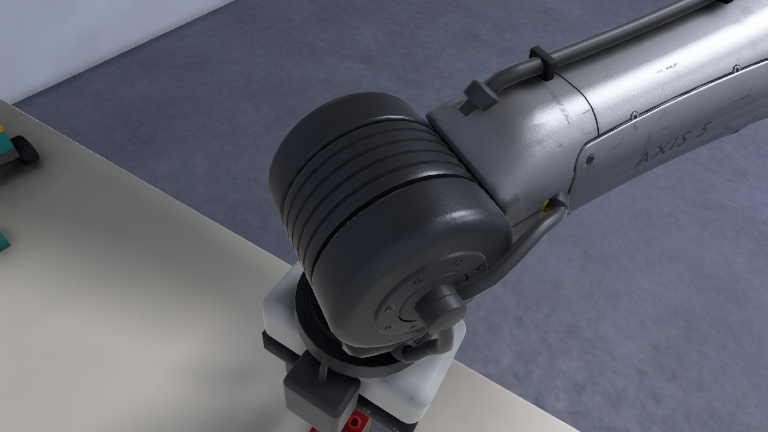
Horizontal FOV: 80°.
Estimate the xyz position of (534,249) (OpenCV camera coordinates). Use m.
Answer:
(0.484, 0.108, 1.477)

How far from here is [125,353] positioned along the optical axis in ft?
1.143

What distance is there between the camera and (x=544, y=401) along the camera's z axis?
115.0 cm

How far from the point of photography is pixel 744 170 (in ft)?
6.279

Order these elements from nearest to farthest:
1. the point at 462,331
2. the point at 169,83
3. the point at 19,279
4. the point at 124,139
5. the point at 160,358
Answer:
the point at 462,331 < the point at 160,358 < the point at 19,279 < the point at 124,139 < the point at 169,83

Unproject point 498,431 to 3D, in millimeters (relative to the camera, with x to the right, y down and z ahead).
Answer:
(86, 163, 346)

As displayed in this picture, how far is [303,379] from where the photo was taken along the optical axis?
0.212 meters

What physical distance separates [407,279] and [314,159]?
52 millimetres

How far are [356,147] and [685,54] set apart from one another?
0.132m

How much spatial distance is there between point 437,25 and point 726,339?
6.160ft

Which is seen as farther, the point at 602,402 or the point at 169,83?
the point at 169,83

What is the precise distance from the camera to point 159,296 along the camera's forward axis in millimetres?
383

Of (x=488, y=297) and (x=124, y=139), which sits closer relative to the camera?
(x=488, y=297)

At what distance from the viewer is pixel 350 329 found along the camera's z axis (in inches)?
5.84

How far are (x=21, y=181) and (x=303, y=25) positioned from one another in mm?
1999

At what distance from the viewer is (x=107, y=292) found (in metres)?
0.379

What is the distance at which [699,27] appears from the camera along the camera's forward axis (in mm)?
182

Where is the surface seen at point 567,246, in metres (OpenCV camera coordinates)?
(0.601, 0.100, 1.504)

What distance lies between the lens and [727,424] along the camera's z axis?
1.173 m

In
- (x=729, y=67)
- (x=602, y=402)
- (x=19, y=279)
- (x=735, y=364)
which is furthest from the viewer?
(x=735, y=364)

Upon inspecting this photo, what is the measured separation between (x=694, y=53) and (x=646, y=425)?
49.28 inches

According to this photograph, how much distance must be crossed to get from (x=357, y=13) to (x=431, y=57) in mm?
509

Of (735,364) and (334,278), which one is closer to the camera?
(334,278)
